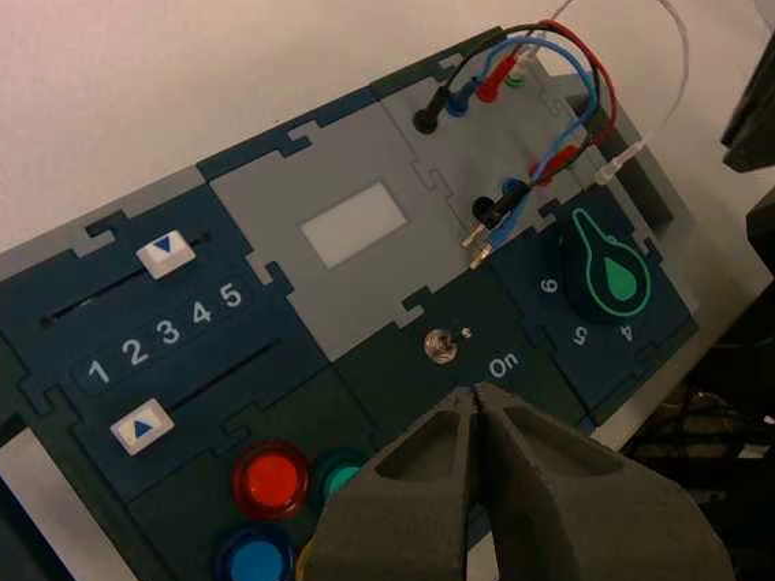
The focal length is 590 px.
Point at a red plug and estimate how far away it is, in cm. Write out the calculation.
Position in the image: (487, 92)
Endpoints: (482, 100), (513, 53)
Size in pixels = sqrt((513 - 482)^2 + (100 - 53)^2) = 56 px
Real size: about 2.9 cm
Depth = focal length * real size / size in pixels = 590 * 2.9 / 56 = 30.6 cm
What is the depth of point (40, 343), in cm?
22.7
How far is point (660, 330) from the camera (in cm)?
34.3
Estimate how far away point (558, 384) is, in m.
0.31
